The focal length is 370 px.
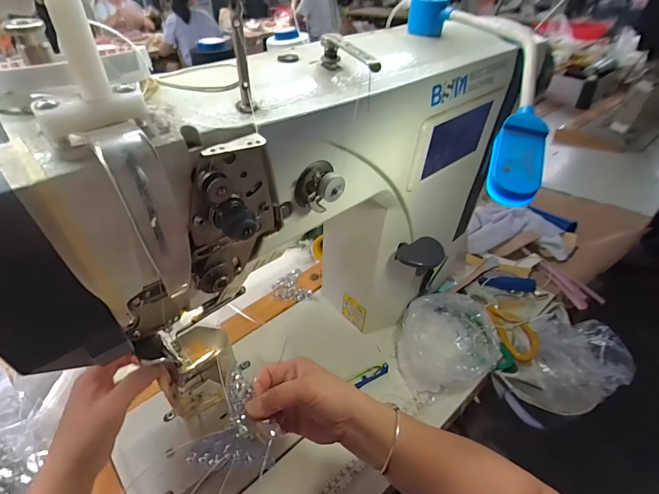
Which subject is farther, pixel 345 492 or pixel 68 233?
pixel 345 492

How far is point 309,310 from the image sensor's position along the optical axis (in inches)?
24.56

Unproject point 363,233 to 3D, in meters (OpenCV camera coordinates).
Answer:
(0.044, -0.018, 0.480)

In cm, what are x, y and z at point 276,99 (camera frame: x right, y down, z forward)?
(-3.7, -10.3, 25.6)

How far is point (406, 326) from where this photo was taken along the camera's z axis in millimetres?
537

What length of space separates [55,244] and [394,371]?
471 millimetres

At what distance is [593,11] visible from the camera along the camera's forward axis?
1949 millimetres

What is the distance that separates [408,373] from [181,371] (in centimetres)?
32.0

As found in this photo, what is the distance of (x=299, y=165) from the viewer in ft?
0.900

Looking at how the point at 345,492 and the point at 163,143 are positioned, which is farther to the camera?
the point at 345,492

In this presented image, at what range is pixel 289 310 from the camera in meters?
0.627

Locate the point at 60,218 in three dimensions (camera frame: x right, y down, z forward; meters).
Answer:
(-0.138, -0.015, 0.188)

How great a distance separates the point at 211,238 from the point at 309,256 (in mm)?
526

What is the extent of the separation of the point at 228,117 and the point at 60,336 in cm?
17.1

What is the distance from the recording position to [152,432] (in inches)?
18.36

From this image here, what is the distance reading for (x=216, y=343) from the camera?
384 mm

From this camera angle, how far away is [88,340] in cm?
23.7

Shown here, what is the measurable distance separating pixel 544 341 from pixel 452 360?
15.1 cm

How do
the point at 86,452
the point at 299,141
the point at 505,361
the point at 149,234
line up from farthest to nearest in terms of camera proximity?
the point at 505,361 > the point at 86,452 > the point at 299,141 > the point at 149,234

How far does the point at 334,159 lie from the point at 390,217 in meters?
0.158

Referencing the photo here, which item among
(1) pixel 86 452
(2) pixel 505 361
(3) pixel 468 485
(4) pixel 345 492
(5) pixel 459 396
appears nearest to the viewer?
(1) pixel 86 452

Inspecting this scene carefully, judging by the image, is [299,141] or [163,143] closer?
[163,143]

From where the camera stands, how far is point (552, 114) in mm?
1490
